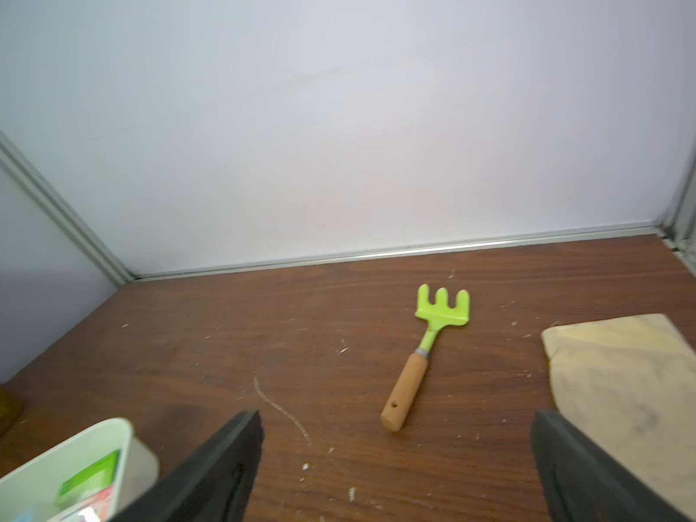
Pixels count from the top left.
Query: please estimate depth for the green packet located at (89, 479)
(Unit: millimeters)
Result: 350
Query: How far would I have to move to get from the green hand rake located at (432, 338) to the box located at (89, 434) in a straight line? (Unit: millimeters)
Result: 419
Query: How far off is the green hand rake located at (432, 338) from whoever took this picture? (Unit: millimeters)
Result: 363
Query: Estimate the true distance between the spot at (128, 282) and the green packet located at (89, 479). (Unit: millimeters)
Result: 616
Query: Which of the beige glove located at (631, 384) and the box located at (89, 434) is at the front, depth-wise?
Result: beige glove
Query: Which is at less depth: the spot at (128, 282) or the spot at (588, 304)?
Result: spot at (588, 304)
Query: Could you figure out which of the spot at (97, 451) and the spot at (89, 266) is farther away?
Result: spot at (89, 266)
Query: What's the difference between how far the spot at (233, 39) is and how far the spot at (598, 292) is from the camera? (Unit: millimeters)
Result: 83
